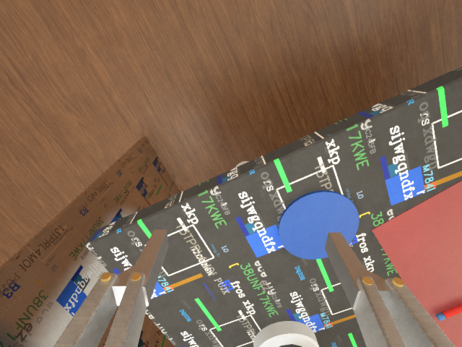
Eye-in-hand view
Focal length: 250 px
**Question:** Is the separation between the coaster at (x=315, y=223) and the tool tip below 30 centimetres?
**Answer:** yes

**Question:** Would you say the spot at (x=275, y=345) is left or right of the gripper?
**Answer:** right

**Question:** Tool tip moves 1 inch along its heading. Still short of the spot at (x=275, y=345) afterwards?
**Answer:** yes

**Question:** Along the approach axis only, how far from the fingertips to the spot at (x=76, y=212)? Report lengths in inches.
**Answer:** 9.4 inches

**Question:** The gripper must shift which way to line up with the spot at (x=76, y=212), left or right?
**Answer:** left

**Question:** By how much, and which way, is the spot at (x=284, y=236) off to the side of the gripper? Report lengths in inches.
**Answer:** right 1.9 inches

